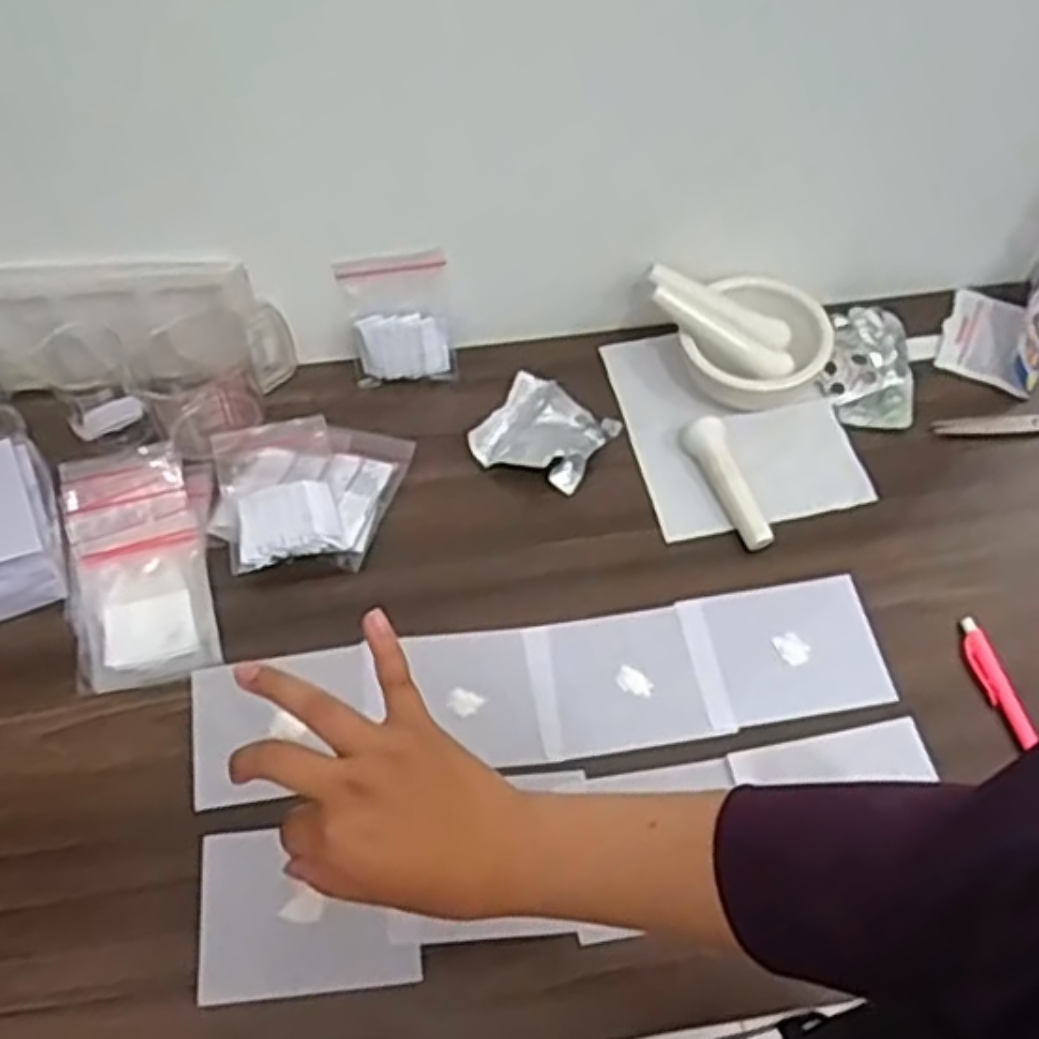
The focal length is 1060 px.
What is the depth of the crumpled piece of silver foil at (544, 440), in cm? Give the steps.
Edge pixels: (469, 430), (573, 493)
Actual span ≈ 8.0 cm
Span in the image = √((573 - 469)² + (493 - 430)²) = 122 px
Distance = focal length × actual span / span in the image = 1060 × 8.0 / 122 = 69.5 cm
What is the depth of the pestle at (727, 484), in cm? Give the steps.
Edge pixels: (696, 419), (756, 551)
Actual span ≈ 9.2 cm
Span in the image = √((756 - 696)² + (551 - 419)²) = 145 px
Distance = focal length × actual span / span in the image = 1060 × 9.2 / 145 = 67.3 cm
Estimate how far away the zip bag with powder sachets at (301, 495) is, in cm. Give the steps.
Edge pixels: (212, 452), (415, 452)
Actual span ≈ 12.7 cm
Span in the image = 415 - 212 = 203 px
Distance = focal length × actual span / span in the image = 1060 × 12.7 / 203 = 66.3 cm
